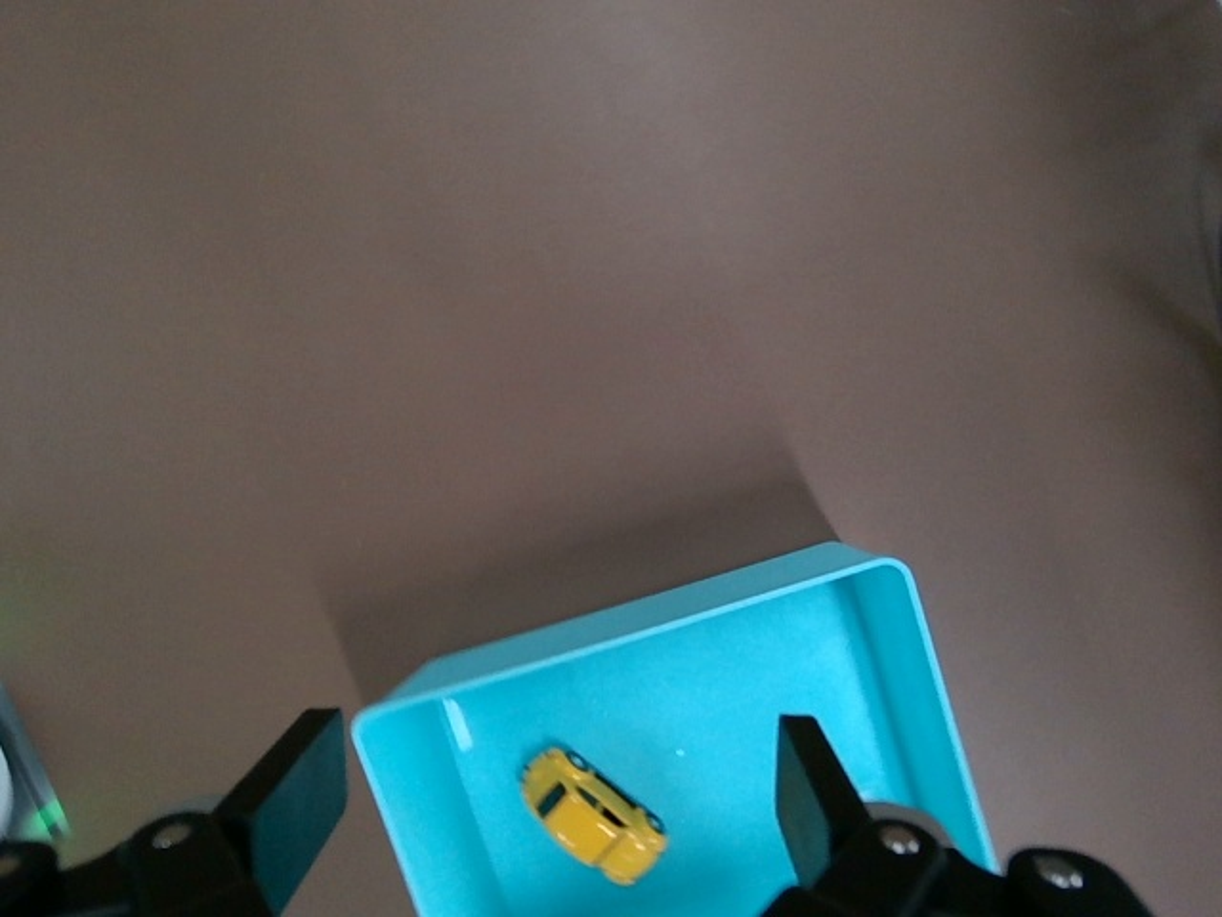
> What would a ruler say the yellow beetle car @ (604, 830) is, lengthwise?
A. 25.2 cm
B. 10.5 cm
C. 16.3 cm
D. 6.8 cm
B.
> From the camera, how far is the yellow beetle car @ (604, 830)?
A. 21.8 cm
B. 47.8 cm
B.
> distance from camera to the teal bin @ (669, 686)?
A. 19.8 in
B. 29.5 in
A.
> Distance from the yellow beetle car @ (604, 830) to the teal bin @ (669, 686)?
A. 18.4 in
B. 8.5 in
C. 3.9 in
C.
